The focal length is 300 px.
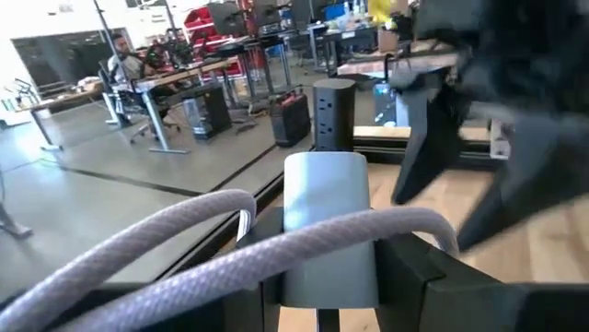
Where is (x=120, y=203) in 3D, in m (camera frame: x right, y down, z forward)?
(-1.437, 0.284, 2.417)

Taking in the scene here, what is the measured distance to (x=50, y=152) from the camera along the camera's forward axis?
3.98 m

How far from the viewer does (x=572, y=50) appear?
0.469 ft

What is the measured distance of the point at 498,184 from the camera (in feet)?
0.49

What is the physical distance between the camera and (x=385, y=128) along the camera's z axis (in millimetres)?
646

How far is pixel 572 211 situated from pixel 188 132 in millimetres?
3922

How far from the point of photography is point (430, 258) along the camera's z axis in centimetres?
6.7

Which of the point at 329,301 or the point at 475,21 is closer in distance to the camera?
the point at 329,301

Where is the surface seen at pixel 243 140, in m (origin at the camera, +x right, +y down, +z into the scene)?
(-0.565, -0.296, 3.193)

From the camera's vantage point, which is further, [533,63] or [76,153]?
[76,153]

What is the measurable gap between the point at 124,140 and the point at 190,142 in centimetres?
119.5

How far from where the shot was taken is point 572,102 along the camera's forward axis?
14.6 centimetres

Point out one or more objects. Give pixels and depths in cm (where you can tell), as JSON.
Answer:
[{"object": "white cable", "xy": [179, 219]}, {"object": "silvery plug", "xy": [329, 267], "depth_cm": 7.8}]

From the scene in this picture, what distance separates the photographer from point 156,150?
3419mm

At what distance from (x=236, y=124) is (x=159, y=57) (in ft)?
3.66

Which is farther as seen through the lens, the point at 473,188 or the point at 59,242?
the point at 59,242

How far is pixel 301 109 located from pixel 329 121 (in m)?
2.46

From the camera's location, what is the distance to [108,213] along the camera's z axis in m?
2.29
